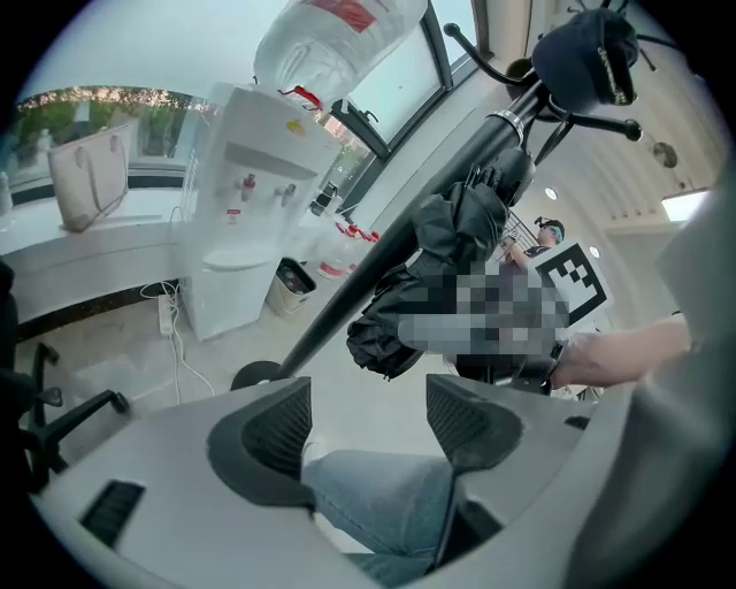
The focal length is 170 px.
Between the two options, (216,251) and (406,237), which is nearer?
(406,237)

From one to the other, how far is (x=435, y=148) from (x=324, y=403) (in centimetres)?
181.7

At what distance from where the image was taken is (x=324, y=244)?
1.042 m

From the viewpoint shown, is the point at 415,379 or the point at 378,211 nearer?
the point at 415,379

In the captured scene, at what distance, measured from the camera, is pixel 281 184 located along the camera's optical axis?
364 millimetres

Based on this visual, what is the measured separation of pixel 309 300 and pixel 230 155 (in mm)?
891

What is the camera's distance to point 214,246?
1.147 ft

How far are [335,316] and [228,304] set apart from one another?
501 mm

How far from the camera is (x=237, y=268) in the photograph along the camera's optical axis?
0.430 m

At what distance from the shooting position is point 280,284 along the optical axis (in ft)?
2.508

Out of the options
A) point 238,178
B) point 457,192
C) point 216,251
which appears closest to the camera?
point 457,192

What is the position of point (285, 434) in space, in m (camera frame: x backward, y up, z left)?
(-0.060, -0.062, 0.036)

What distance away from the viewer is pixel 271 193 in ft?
1.215

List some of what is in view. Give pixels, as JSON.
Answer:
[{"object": "water dispenser", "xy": [247, 220]}]

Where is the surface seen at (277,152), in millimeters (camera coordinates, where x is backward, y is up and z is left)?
(-279, 299, 189)

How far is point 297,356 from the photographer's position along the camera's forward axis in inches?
14.56

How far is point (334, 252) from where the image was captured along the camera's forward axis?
103.9cm

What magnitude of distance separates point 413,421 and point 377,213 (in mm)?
1536
